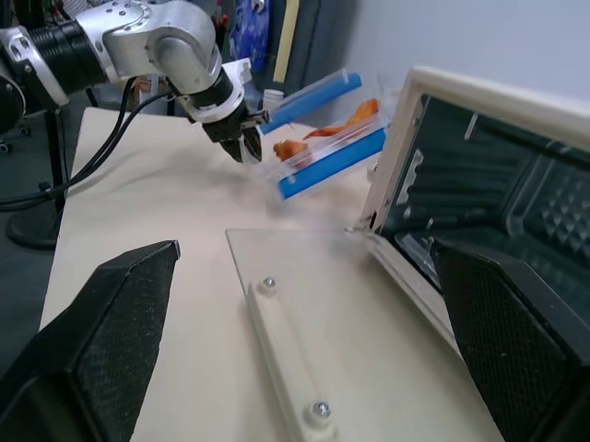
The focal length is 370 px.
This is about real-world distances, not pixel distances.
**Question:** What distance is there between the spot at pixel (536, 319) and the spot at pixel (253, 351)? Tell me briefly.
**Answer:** Around 223 mm.

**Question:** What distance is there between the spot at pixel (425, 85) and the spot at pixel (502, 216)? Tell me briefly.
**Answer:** Around 217 mm.

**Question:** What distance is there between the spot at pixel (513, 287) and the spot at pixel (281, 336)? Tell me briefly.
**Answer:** Around 184 mm.

